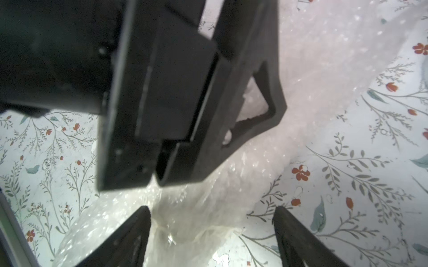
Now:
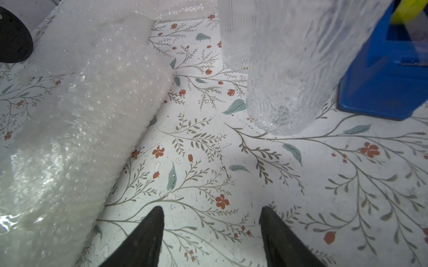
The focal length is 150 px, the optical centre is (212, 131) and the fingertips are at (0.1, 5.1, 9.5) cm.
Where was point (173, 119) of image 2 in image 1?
[326, 137]
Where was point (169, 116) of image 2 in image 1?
[320, 130]
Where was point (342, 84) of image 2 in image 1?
out of view
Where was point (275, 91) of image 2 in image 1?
out of view
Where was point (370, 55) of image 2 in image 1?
out of view
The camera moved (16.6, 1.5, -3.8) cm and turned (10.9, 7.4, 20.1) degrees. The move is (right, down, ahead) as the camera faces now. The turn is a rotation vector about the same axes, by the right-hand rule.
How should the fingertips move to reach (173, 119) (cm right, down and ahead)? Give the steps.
In image 1: (326, 137)
Lens distortion: small
Corrected for the turn = (326, 137) rotated by (-10.9, -7.4, -20.1) degrees = (299, 130)
Parallax in x = 299 - 173 = 126 px
Pixels from centre = 299 - 212 = 87 px
Depth = (focal length * move right - pixels from centre * move ahead) / parallax = (150 * 16.6 - 87 * (-3.8)) / 126 = (2490 - (-330.6)) / 126 = 2820.6 / 126 = 22.4 cm
Right of the camera ≈ -5.9 cm
Down from the camera ≈ -1.6 cm
From the fingertips = (right, down, depth) - fingertips = (-5.9, -1.6, 22.4) - (0.1, 5.1, 9.5) = (-6.0, -6.7, 12.9) cm
Would the fingertips close on that exact spot? no
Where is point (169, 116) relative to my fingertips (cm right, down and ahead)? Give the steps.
In image 1: (320, 130)
Lens distortion: small
Corrected for the turn = (320, 130) rotated by (-10.9, -7.4, -20.1) degrees = (291, 126)
Parallax in x = 291 - 169 = 122 px
Pixels from centre = 291 - 212 = 79 px
Depth = (focal length * move right - pixels from centre * move ahead) / parallax = (150 * 16.6 - 79 * (-3.8)) / 122 = (2490 - (-300.2)) / 122 = 2790.2 / 122 = 22.9 cm
Right of the camera = (x - centre x) * depth / focal length = (169 - 212) * 22.9 / 150 = -6.6 cm
Down from the camera = (y - centre y) * depth / focal length = (116 - 131) * 22.9 / 150 = -2.3 cm
From the fingertips = (right, down, depth) - fingertips = (-6.6, -2.3, 22.9) - (0.1, 5.1, 9.5) = (-6.7, -7.4, 13.4) cm
Would the fingertips close on that exact spot? no
